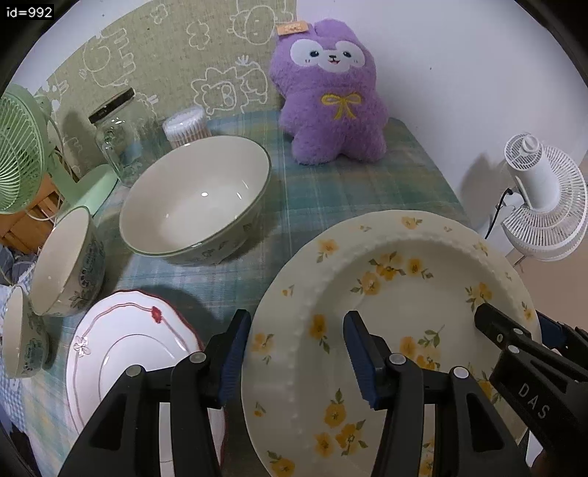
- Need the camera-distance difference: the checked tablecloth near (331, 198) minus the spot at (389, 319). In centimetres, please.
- 9.3 cm
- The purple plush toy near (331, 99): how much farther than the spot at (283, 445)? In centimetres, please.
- 12.3 cm
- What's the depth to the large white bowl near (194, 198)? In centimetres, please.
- 18.8 cm
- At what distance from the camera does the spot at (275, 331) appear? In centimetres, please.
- 10.6 cm
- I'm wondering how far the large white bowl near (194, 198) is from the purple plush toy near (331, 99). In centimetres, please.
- 17.5 cm
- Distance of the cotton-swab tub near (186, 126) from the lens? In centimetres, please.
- 20.8 cm
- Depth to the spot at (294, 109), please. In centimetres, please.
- 21.5 cm
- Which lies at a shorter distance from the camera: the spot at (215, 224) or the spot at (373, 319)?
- the spot at (373, 319)
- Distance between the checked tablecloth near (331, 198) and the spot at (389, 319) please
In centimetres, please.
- 13.7 cm
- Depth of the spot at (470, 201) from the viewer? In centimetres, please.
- 53.3 cm
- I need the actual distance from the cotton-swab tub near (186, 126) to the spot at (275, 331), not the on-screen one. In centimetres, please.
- 24.4 cm
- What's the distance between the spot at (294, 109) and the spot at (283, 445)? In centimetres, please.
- 28.7 cm
